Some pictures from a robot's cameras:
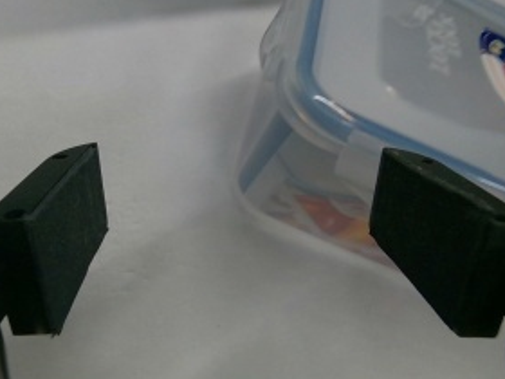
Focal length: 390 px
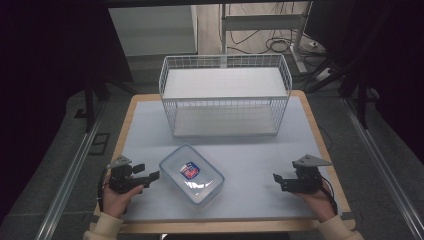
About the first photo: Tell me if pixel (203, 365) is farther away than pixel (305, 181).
no
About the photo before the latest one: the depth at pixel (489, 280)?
The depth is 8.0cm.
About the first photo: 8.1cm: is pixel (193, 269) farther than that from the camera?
yes
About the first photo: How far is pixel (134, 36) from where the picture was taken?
The depth is 19.0cm.
